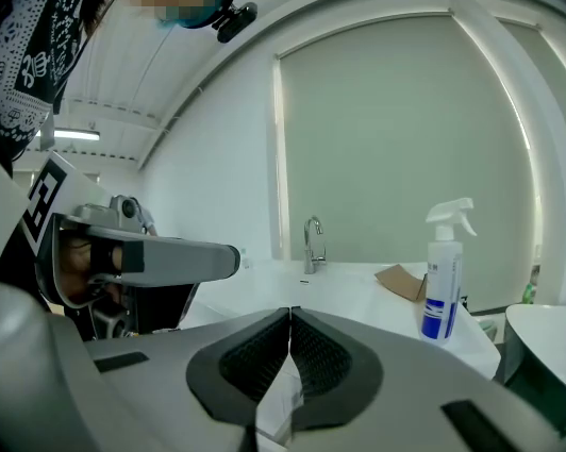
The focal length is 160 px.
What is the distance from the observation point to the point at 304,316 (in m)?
0.090

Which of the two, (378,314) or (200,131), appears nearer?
(378,314)

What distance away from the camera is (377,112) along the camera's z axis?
0.687 meters

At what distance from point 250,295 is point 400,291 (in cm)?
49.2

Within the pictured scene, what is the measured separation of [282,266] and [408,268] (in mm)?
585

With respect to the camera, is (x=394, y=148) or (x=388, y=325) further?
(x=394, y=148)

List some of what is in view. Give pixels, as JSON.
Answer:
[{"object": "blue label", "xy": [436, 319]}]

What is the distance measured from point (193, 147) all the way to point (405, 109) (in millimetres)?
1887

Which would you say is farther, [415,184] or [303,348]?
[415,184]

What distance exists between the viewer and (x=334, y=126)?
82.8cm

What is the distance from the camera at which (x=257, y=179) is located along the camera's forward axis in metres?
0.983

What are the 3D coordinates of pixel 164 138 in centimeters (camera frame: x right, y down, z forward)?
(-204.1, -148.4, 218.6)

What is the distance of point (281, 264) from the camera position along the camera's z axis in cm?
85.0

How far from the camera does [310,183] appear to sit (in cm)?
93.1

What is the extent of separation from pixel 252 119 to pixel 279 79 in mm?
477

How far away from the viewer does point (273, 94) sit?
40.42 inches

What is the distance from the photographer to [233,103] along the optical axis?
1.153m

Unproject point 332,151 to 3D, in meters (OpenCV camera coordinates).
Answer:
(0.283, -0.433, 0.845)
